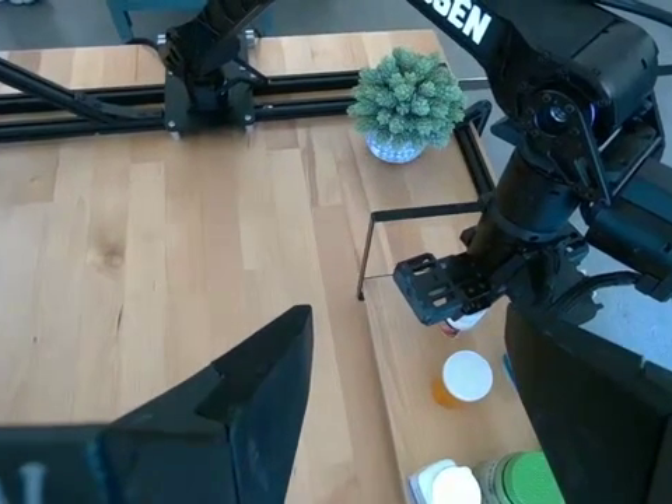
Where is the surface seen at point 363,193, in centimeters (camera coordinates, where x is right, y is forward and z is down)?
(3.9, 63.8, -8.2)

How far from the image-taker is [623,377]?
0.067 metres

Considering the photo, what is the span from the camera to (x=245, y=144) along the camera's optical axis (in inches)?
26.43

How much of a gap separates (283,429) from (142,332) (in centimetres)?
49.9

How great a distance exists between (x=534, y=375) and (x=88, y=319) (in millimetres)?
556

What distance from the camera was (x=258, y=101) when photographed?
700 millimetres

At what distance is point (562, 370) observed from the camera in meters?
0.076

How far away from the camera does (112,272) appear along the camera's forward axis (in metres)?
0.566

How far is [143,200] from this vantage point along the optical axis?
618 mm

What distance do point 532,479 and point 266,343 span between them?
0.351 metres

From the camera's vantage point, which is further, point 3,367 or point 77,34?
point 77,34

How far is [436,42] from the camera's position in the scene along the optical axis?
2.640 ft

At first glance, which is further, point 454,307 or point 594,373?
point 454,307

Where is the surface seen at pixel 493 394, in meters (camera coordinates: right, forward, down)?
(0.167, 0.467, 0.150)

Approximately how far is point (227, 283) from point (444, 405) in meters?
0.292

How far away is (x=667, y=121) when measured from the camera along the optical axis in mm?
1805

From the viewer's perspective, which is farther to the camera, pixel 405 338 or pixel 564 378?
pixel 405 338

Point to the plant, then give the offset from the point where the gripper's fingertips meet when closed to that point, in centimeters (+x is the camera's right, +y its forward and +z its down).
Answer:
(406,101), offset (7.1, 44.7, -20.5)
